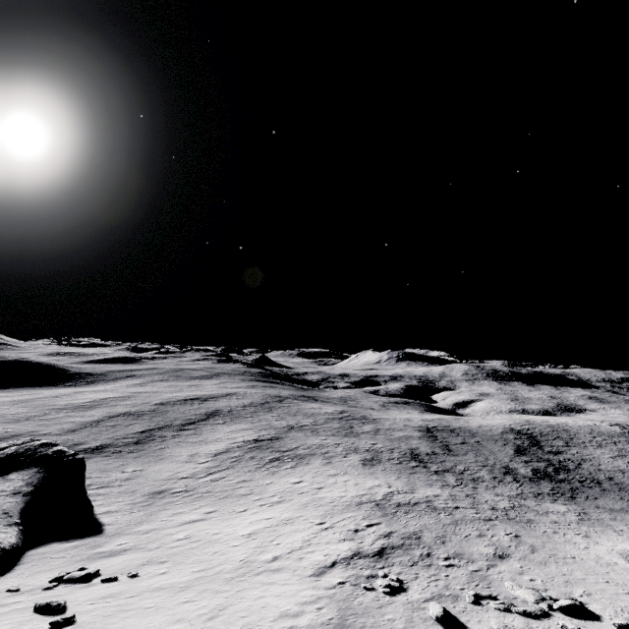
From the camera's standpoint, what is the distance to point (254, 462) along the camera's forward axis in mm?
40469

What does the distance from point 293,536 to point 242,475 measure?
59.5 feet

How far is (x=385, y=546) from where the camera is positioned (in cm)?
1881

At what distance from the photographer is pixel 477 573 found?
52.9ft

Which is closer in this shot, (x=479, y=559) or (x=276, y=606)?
(x=276, y=606)

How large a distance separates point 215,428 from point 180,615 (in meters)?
48.2

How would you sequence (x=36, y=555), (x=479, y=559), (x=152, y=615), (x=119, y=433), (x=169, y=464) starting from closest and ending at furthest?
(x=152, y=615) → (x=479, y=559) → (x=36, y=555) → (x=169, y=464) → (x=119, y=433)

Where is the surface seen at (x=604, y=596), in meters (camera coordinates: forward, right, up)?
(14.37, 13.27, -12.86)

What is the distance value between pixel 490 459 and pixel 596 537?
2280 cm

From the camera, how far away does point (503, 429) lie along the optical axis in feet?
206

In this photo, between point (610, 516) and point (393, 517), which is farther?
point (610, 516)

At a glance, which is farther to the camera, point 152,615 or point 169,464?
point 169,464

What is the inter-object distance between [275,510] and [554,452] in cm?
4935

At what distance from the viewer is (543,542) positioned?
21.0 metres

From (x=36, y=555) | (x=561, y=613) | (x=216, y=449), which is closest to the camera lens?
(x=561, y=613)

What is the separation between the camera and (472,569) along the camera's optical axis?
651 inches

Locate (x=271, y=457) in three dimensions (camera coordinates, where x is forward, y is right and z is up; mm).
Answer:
(42156, -5731, -19168)

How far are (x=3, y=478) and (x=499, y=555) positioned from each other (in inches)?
1508

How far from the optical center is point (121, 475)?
3750 cm

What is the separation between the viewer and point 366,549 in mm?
18391

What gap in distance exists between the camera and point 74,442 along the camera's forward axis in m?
48.0

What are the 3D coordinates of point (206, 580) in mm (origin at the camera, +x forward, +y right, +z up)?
(14766, -5053, -12482)

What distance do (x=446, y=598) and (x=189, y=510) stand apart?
2113 cm
